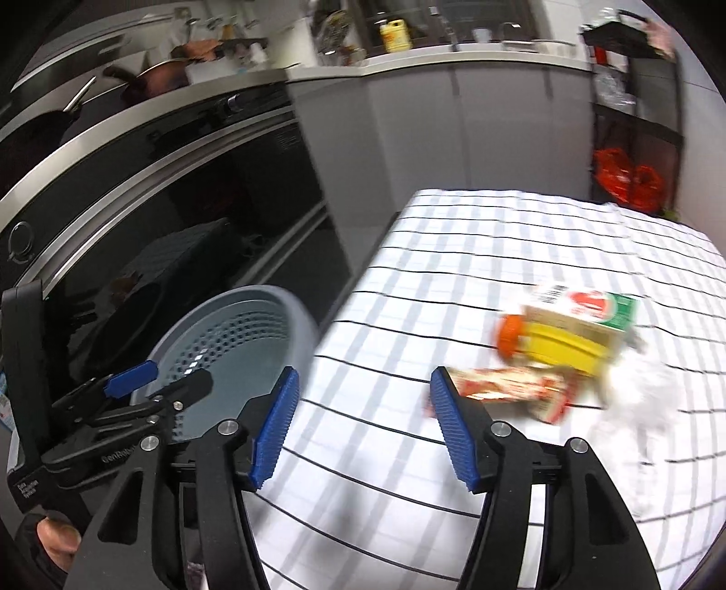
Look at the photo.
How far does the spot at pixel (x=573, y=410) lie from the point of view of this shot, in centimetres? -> 16.1
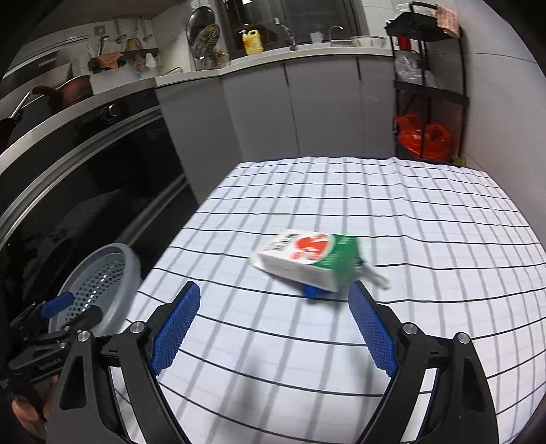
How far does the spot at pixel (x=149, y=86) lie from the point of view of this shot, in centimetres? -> 48.4
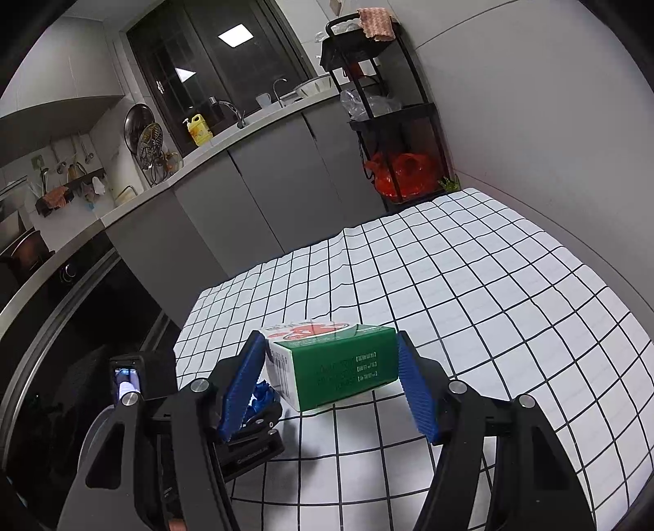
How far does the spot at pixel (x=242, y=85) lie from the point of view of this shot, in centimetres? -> 131.3
